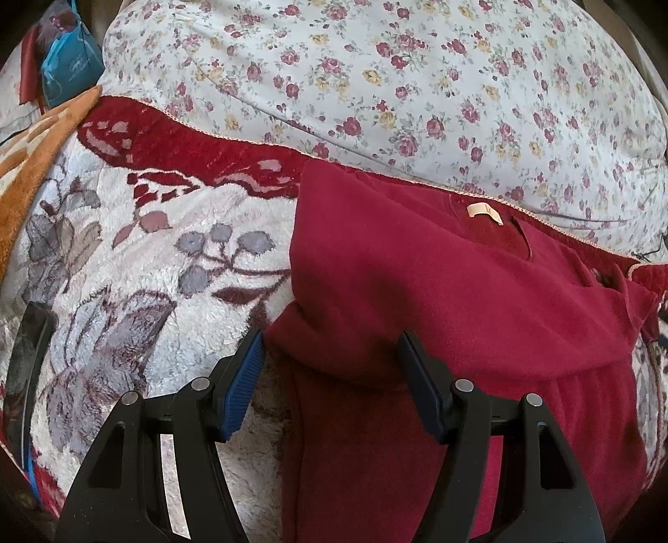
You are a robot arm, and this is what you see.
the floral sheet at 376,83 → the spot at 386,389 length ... 333 millimetres
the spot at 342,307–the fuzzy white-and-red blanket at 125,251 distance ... 197 millimetres
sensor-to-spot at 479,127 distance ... 259 millimetres
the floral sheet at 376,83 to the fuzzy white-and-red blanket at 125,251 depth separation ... 86 millimetres
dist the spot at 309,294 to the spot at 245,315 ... 43 millimetres
